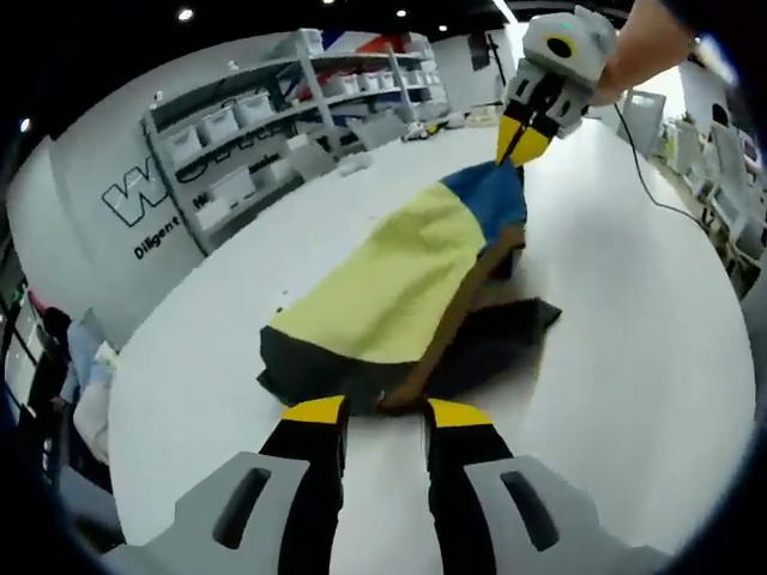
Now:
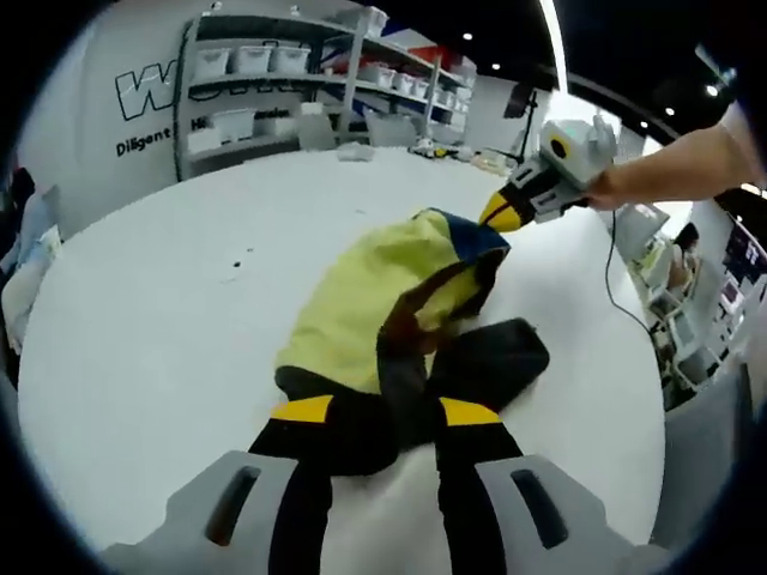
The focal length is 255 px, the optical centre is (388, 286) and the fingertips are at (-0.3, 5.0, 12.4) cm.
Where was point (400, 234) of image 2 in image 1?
[399, 216]
